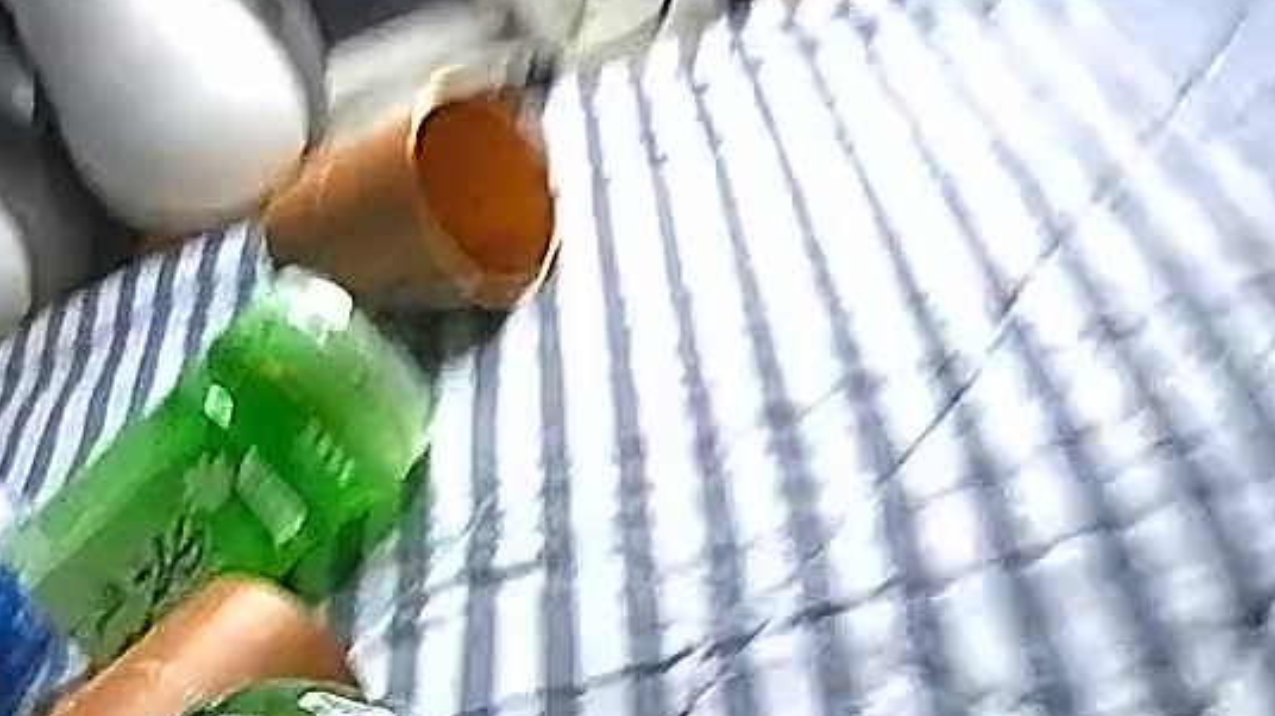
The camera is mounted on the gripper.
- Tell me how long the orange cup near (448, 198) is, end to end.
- approx. 9.8 centimeters
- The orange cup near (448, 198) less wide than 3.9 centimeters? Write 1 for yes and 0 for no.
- 0
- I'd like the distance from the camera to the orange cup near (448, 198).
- approx. 48.7 centimeters
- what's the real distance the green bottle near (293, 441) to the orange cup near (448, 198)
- approx. 13.2 centimeters
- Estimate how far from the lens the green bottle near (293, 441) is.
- approx. 39.3 centimeters
